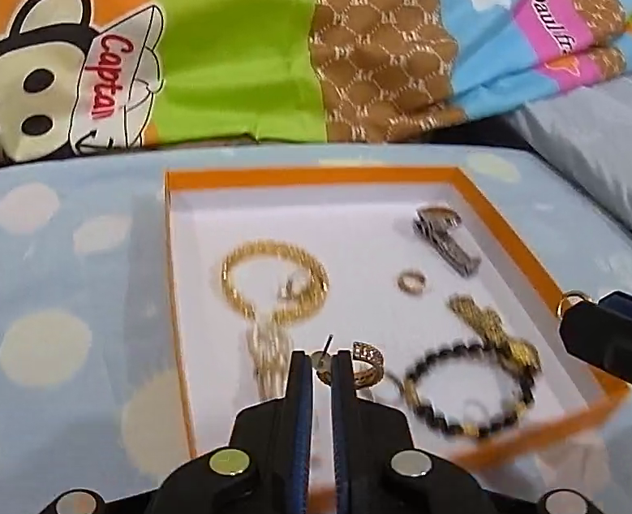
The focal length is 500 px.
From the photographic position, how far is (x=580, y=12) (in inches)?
21.27

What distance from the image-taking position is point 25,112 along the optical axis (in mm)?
328

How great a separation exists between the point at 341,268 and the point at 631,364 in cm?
19.1

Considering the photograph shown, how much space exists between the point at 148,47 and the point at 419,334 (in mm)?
304

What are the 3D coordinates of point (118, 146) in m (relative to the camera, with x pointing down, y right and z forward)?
(-0.085, -0.155, 0.362)

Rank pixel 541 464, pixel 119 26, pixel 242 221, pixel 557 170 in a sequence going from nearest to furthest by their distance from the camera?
1. pixel 541 464
2. pixel 242 221
3. pixel 119 26
4. pixel 557 170

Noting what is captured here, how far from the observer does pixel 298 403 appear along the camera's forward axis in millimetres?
99

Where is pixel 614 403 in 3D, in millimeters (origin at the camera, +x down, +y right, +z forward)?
(73, 144, 204)

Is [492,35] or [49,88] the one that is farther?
[492,35]

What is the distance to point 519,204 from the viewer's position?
15.05 inches

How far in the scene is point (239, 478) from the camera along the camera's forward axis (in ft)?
0.245

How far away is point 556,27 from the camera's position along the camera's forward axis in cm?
51.8

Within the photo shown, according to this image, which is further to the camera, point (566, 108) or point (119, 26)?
point (566, 108)

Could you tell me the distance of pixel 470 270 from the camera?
302mm

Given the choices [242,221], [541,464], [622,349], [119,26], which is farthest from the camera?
[119,26]

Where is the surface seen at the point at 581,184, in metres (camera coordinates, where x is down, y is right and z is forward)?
(-0.065, 0.248, 0.416)

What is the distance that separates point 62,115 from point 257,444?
359 mm

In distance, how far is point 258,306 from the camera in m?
0.260

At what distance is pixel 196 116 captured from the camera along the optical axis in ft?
1.287

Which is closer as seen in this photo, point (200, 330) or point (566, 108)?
point (200, 330)

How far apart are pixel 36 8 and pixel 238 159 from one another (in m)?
0.206

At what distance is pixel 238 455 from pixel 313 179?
0.259m

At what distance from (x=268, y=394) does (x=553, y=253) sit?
23.8 centimetres
